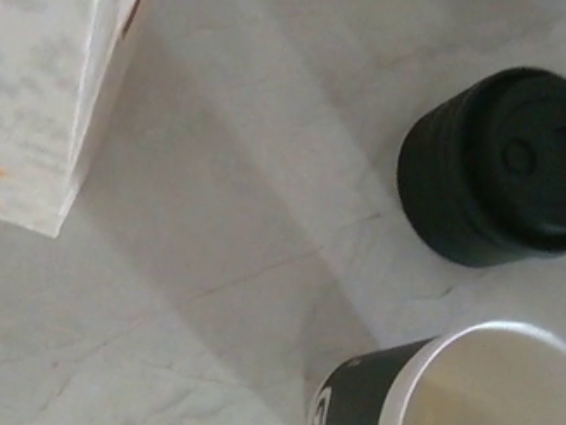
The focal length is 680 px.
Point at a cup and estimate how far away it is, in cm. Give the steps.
Location: (509, 171)
Opposite edges: (467, 92), (564, 253)
Span in the image = sqrt((564 - 467)^2 + (253 - 92)^2) = 188 px
Actual span ≈ 8.5 cm
Depth = focal length * actual span / span in the image = 680 * 8.5 / 188 = 30.7 cm
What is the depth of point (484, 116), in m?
0.297
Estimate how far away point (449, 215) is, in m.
0.316
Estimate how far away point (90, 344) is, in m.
0.296
